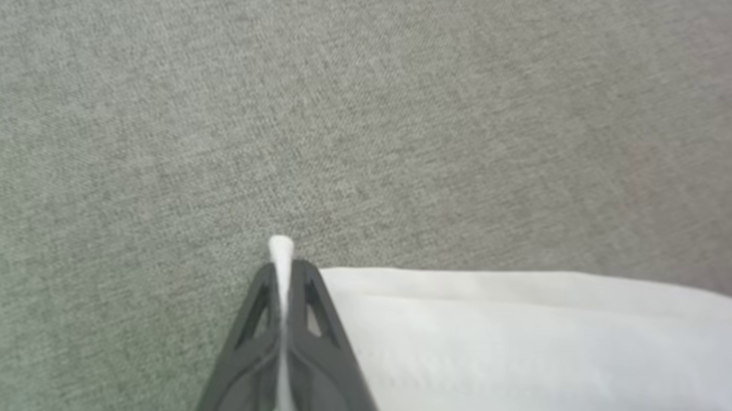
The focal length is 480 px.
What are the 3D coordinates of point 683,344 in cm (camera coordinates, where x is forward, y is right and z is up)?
(11.7, 7.3, -3.2)

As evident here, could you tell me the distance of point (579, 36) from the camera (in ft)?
0.523

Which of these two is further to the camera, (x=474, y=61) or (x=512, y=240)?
(x=474, y=61)

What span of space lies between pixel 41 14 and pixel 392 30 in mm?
99

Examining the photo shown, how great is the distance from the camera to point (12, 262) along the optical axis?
90 millimetres

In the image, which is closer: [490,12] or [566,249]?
[566,249]

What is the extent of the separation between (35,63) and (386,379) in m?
0.120

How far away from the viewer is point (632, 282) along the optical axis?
125mm

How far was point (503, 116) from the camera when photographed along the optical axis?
138mm

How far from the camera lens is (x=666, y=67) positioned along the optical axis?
0.162 m

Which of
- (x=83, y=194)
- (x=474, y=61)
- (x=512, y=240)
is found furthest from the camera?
(x=474, y=61)

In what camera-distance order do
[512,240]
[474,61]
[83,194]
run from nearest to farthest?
[83,194], [512,240], [474,61]

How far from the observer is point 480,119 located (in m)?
0.136

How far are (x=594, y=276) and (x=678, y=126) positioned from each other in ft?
0.193

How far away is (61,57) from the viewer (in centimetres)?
11.7

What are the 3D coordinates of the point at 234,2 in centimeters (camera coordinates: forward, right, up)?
(13.7, -3.8, 5.8)

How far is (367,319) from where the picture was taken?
104 mm

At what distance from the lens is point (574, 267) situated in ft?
0.402

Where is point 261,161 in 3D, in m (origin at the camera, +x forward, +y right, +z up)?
(0.115, -0.026, 0.011)

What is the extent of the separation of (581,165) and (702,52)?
0.069m

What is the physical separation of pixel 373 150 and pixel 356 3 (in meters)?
0.051

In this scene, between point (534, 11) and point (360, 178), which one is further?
point (534, 11)
